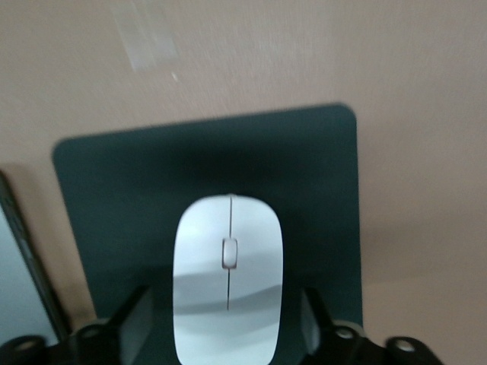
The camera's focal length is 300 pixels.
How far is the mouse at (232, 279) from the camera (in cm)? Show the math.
Physical size ≈ 5.8 cm
Endpoints: (173, 279), (281, 279)
Apparent size = 281 - 173 = 108 px
Distance from the camera = focal length · physical size / apparent size = 300 · 5.8 / 108 = 16.1 cm
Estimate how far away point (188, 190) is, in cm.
16.2
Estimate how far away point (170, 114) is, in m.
0.15
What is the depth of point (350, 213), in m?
0.17
